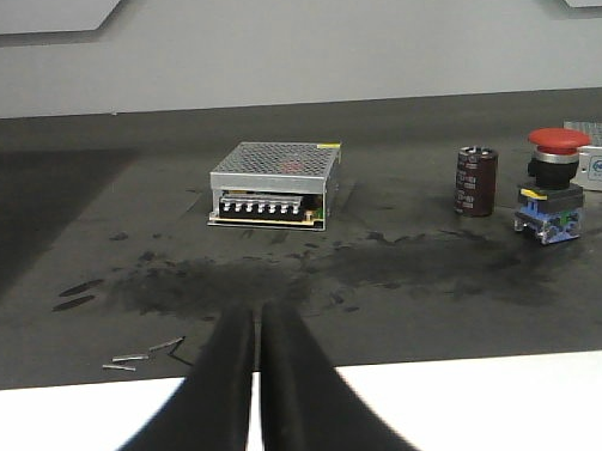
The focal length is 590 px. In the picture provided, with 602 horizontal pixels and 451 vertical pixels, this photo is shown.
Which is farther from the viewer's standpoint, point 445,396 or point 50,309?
point 50,309

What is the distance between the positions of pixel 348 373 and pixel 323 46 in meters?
0.760

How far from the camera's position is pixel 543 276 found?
1.287 ft

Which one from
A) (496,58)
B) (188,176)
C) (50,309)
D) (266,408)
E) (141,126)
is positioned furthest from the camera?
(496,58)

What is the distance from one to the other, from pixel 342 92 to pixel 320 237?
1.848ft

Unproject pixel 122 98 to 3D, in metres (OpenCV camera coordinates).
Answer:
(-0.286, -0.204, 0.926)

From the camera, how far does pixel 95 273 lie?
1.311 feet

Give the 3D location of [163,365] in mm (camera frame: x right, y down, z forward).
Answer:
(-71, 72, 304)

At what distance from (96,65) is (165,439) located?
3.028ft

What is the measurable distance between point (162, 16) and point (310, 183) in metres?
0.555

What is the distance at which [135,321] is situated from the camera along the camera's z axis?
34.2cm

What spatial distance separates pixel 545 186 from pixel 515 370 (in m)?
0.209

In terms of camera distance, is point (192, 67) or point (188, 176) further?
point (192, 67)

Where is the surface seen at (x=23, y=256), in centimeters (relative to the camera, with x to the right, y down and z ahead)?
(-20.5, 2.3, 42.8)

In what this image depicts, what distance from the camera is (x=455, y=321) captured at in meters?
0.342

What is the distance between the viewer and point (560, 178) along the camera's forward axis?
42.4 centimetres

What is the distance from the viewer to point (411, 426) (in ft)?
0.732

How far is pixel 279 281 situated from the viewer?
1.268 feet

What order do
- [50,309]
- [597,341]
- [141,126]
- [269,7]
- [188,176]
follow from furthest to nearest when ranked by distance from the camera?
[269,7], [141,126], [188,176], [50,309], [597,341]

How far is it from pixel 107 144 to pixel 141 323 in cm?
45.8

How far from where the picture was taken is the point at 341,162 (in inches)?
25.24

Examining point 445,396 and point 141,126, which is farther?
point 141,126

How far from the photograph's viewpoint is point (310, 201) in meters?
0.466
